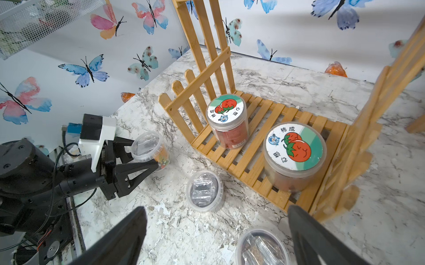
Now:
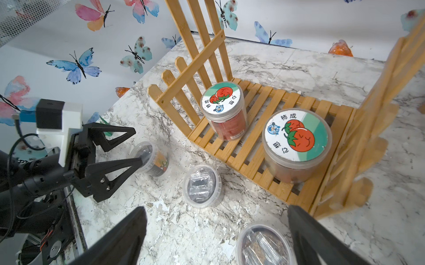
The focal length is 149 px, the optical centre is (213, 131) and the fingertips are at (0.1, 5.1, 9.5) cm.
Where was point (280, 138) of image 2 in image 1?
[279, 149]
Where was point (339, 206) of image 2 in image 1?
[331, 210]
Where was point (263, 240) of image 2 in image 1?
[262, 244]
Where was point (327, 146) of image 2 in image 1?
[322, 157]
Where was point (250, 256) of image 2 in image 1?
[249, 258]
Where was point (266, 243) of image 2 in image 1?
[265, 247]
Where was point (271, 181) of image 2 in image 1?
[270, 190]
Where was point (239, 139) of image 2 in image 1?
[240, 148]
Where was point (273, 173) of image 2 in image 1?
[272, 181]
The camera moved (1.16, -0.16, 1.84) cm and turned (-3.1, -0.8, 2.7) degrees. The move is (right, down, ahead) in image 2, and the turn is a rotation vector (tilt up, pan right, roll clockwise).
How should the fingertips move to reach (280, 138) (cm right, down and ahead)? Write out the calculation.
Same point in image 1: (279, 149)
Lens distortion: small
Corrected for the turn = (279, 149) rotated by (3.1, 0.8, -2.7) degrees = (282, 138)
Disparity in x = 282 - 280 = 2 px, too small to triangulate
Estimated depth ≈ 20.4 cm
Right of the camera = (x - centre x) · depth / focal length = (280 - 213) · 20.4 / 149 = 9.2 cm
Down from the camera = (y - centre y) · depth / focal length = (138 - 131) · 20.4 / 149 = 1.0 cm
Offset = (right, down, depth) - fingertips = (9.2, 1.0, 20.4) - (0.1, 5.1, 9.5) = (9.1, -4.1, 10.9) cm
Is that point where the fingertips would close? no
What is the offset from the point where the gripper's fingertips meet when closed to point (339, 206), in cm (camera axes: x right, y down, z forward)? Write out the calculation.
Same point in image 1: (331, 210)
Lens distortion: small, but non-square pixels can throw off triangulation
Estimated depth ≈ 12.7 cm
Right of the camera ≈ 10.8 cm
Down from the camera ≈ 6.0 cm
Offset = (right, down, depth) - fingertips = (10.8, 6.0, 12.7) - (0.1, 5.1, 9.5) = (10.7, 0.9, 3.2) cm
Is that point where the fingertips would close? no
